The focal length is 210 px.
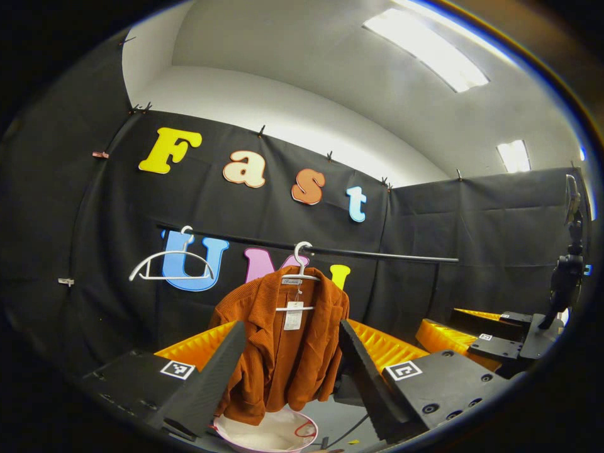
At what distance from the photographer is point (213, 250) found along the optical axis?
0.89 metres

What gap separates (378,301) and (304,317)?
93.9cm

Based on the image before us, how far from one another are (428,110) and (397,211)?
1.80 metres

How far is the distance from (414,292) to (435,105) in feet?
7.62

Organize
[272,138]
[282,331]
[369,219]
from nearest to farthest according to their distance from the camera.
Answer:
1. [282,331]
2. [272,138]
3. [369,219]

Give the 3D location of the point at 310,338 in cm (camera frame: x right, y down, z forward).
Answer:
(2.7, 35.0, 47.8)

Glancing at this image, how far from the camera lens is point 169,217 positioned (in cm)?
81.4

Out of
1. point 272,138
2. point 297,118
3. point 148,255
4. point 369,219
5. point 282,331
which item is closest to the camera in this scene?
point 282,331

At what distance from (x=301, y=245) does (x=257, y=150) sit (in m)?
0.85

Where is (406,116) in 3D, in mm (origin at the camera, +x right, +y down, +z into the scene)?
(1317, -1550, 1904)

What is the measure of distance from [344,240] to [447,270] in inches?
26.30

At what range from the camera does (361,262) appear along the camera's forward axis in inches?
50.22

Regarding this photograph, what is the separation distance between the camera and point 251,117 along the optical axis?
56.83 inches

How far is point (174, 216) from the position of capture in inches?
32.51

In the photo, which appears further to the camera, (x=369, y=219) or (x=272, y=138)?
(x=369, y=219)

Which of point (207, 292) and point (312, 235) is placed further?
point (312, 235)

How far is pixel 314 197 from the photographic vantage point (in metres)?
1.19

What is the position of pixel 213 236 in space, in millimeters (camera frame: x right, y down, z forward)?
(-264, 35, 561)

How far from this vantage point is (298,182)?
115.7cm

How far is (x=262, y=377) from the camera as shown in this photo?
363mm

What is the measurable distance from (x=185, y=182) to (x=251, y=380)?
38.57 inches

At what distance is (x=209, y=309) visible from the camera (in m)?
0.82

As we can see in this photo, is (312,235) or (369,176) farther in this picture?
(369,176)
